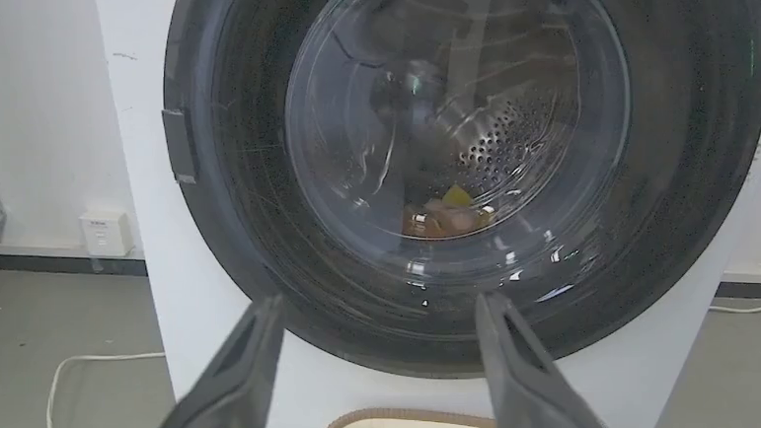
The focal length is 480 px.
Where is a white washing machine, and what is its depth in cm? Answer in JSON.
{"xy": [439, 118], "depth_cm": 46.0}
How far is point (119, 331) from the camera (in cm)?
96.5
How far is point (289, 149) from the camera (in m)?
0.46
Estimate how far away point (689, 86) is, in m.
0.38
